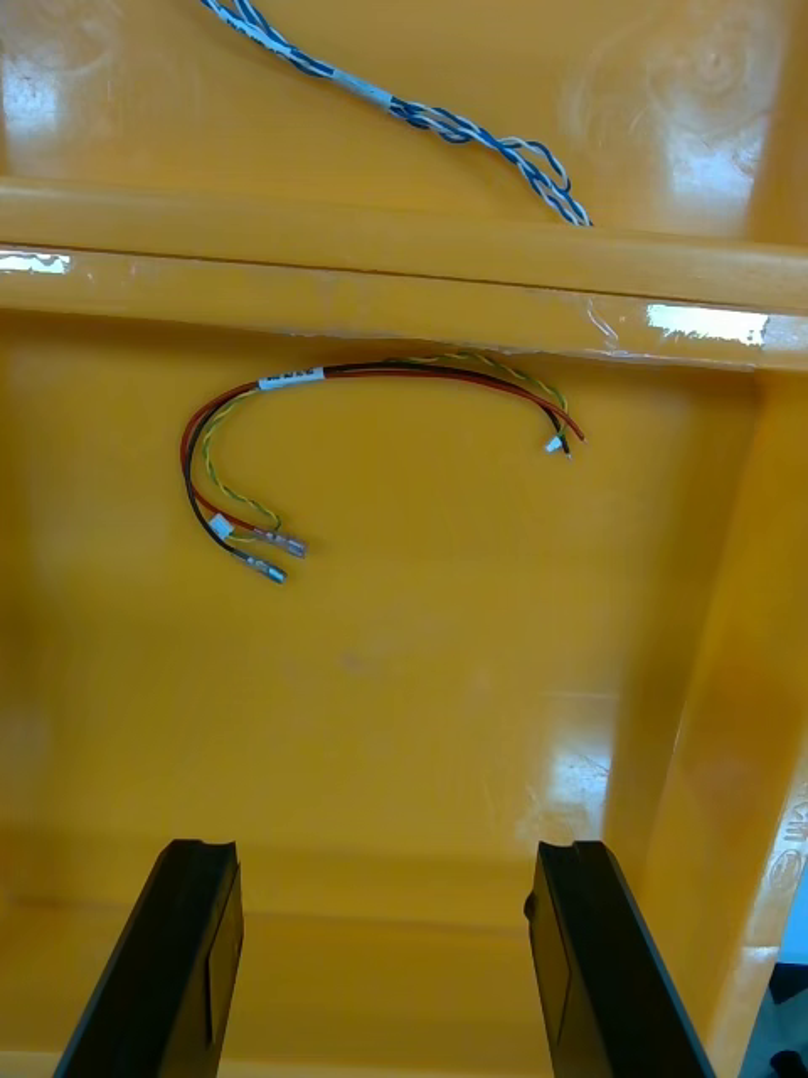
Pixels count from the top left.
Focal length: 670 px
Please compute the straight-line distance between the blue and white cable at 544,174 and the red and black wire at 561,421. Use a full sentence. The blue and white cable at 544,174 and the red and black wire at 561,421 sit about 8.3 centimeters from each other.
